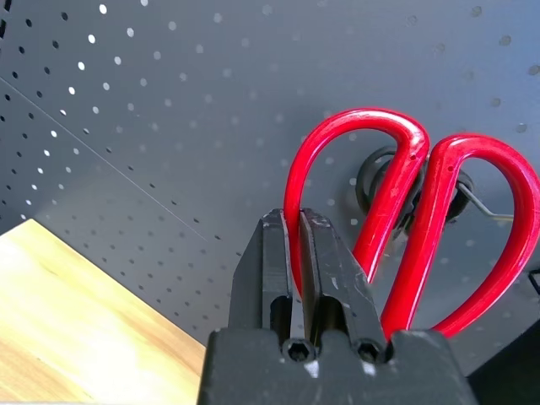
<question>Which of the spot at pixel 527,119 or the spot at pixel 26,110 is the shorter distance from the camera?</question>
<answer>The spot at pixel 527,119.</answer>
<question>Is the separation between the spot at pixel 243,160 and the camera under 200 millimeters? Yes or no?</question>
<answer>No.</answer>
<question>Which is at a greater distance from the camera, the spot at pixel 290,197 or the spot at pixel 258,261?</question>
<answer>The spot at pixel 290,197.</answer>
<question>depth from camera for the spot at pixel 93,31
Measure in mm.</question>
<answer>244 millimeters.</answer>
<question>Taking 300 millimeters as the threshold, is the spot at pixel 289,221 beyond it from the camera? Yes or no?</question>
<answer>No.</answer>
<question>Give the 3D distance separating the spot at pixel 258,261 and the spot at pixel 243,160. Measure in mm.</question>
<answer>179 millimeters.</answer>
